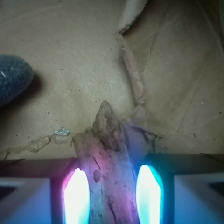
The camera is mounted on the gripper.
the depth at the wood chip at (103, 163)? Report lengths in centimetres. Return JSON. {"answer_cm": 6.4}
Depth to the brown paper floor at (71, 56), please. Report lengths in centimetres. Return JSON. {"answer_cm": 6.7}
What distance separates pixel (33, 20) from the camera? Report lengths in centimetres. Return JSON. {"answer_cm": 6.6}
